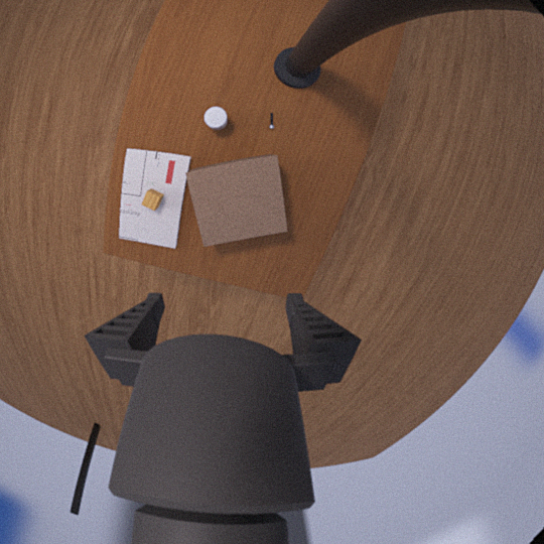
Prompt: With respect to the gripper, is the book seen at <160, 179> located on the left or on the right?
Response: left

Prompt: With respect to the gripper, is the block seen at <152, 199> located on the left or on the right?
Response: left

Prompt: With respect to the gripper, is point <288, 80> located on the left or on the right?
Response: right

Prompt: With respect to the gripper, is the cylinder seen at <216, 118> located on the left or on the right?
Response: left

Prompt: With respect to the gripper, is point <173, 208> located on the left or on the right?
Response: left

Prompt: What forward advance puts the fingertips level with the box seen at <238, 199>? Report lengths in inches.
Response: 11.5 in

